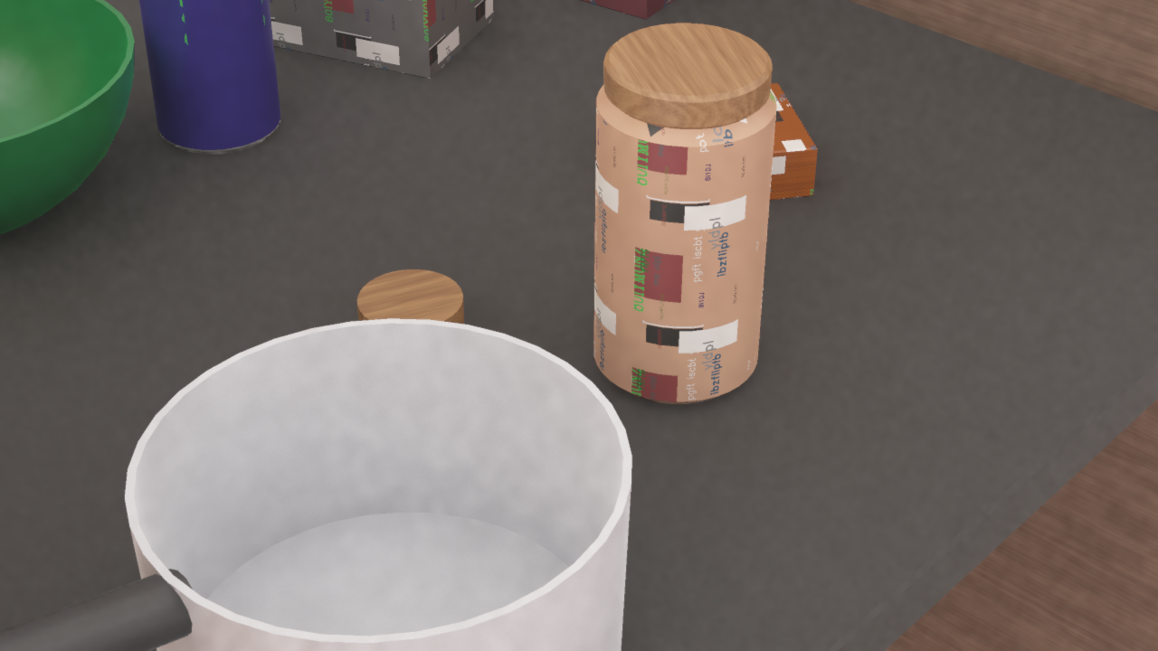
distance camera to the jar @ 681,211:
0.742 meters.
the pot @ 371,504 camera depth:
0.736 meters.
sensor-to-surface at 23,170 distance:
0.849 meters.
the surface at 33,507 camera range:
0.748 meters.
